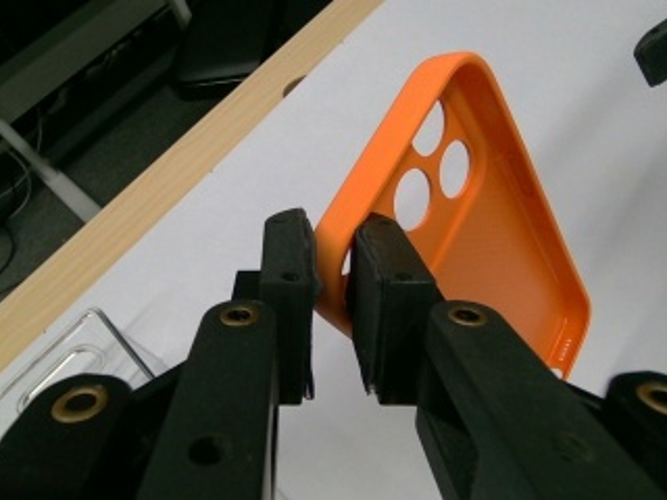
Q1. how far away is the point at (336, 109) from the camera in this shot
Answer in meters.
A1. 0.425

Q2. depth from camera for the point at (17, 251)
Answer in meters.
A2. 1.389

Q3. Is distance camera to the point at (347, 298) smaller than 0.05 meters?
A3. No.

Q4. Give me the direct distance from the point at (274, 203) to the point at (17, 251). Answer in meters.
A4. 1.407

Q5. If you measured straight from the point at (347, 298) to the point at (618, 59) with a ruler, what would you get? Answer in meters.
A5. 0.393

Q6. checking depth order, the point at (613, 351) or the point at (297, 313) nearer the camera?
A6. point at (297, 313)

